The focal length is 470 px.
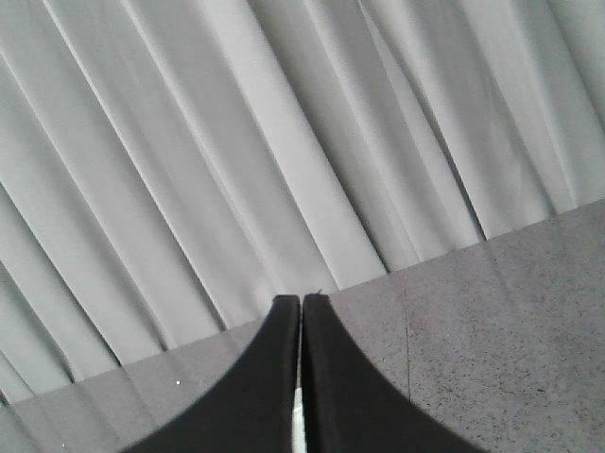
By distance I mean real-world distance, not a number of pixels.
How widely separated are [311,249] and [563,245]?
390 millimetres

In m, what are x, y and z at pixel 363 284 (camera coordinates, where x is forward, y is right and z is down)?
(0.804, 0.102, 0.128)

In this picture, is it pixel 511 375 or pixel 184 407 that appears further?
pixel 184 407

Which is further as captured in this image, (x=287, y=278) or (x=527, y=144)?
(x=287, y=278)

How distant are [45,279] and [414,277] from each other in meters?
0.728

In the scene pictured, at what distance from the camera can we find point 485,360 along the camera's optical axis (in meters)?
0.493

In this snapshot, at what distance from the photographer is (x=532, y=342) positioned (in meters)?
0.487

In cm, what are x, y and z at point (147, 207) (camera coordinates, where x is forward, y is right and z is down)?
(85.5, -28.6, -0.7)

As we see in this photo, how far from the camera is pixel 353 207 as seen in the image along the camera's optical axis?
31.20 inches

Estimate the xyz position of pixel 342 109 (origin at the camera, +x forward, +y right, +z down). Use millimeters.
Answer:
(748, 62, -164)

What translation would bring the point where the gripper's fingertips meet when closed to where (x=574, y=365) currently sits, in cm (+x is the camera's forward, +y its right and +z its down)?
(31.2, 24.8, 11.3)

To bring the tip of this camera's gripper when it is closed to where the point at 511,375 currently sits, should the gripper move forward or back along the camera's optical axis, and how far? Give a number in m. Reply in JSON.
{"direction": "forward", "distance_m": 0.336}

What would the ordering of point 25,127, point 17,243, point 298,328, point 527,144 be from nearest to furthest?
point 298,328 < point 527,144 < point 25,127 < point 17,243

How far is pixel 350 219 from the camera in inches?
30.94

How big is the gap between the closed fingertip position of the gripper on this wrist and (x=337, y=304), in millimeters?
673

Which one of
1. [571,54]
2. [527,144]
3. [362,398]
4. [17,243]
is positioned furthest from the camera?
[17,243]

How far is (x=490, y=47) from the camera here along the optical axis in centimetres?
69.5

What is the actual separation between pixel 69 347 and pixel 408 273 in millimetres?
731

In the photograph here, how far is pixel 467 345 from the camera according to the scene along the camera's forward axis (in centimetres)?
52.8

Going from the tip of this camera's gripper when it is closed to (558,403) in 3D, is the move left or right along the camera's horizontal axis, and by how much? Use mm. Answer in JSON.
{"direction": "right", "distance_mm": 217}

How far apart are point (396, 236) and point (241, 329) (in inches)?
13.13

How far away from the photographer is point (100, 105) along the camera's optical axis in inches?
31.22

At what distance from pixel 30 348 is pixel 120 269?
11.89 inches

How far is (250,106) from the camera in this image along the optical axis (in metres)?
0.756

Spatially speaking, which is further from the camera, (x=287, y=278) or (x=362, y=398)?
(x=287, y=278)

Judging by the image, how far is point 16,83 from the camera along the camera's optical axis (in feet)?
2.629

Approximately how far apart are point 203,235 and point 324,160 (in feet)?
0.890
